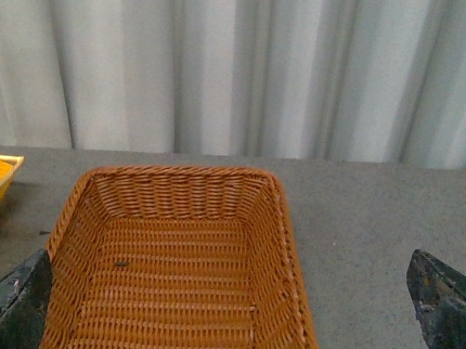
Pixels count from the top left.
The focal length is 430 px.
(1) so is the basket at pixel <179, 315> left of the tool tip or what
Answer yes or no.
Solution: Yes
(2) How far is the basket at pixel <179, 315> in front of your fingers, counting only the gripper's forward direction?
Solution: 206mm forward.
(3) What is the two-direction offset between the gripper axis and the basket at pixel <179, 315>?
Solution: 15mm left / 260mm down.
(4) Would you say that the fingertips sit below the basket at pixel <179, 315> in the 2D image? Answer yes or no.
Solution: No.
